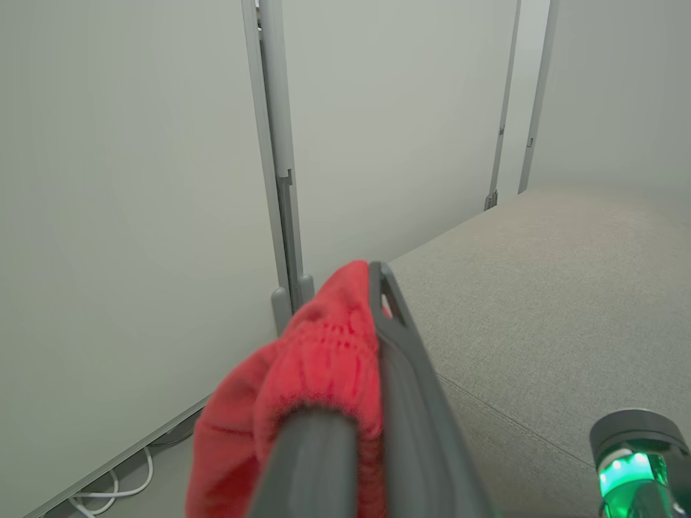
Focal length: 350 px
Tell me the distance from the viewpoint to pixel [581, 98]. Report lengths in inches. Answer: Seen from the camera, pixel [581, 98] lies at a depth of 44.7 in.
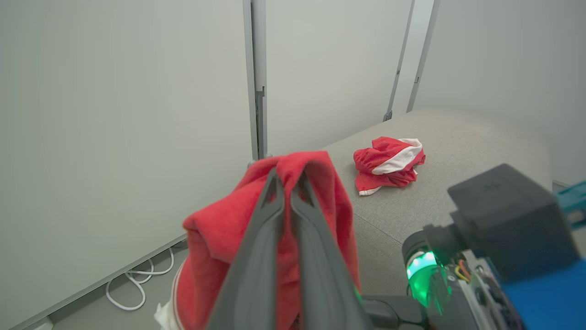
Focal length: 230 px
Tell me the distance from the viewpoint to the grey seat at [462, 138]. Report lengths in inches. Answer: Seen from the camera, the grey seat at [462, 138] lies at a depth of 28.7 in.
